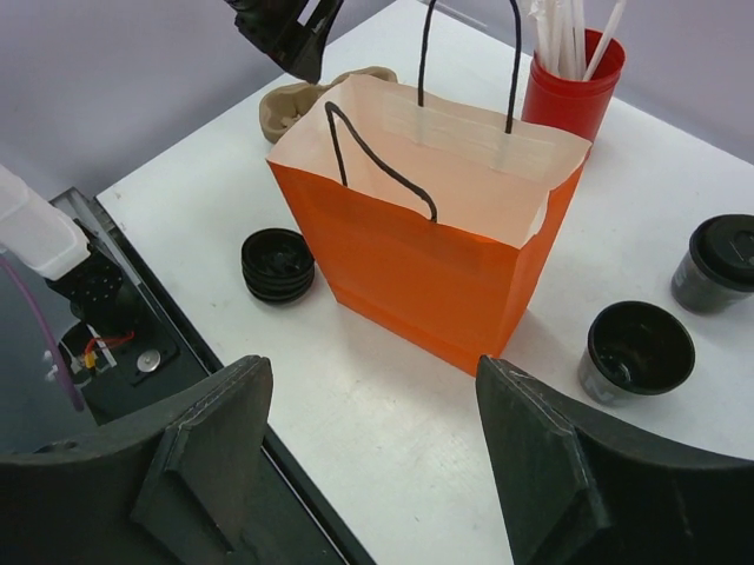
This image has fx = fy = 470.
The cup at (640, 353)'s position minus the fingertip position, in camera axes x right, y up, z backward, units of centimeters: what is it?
[27.7, -5.6, -32.5]
